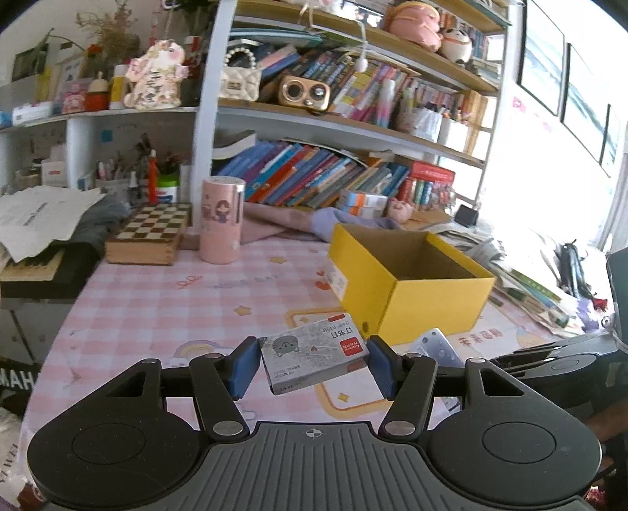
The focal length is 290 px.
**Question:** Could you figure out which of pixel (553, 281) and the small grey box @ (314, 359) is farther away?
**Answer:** pixel (553, 281)

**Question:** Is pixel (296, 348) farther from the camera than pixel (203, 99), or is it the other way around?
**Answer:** pixel (203, 99)

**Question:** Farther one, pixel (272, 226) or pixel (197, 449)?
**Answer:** pixel (272, 226)

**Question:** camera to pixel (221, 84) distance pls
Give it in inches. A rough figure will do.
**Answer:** 23

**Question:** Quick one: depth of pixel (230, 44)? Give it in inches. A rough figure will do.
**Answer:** 21

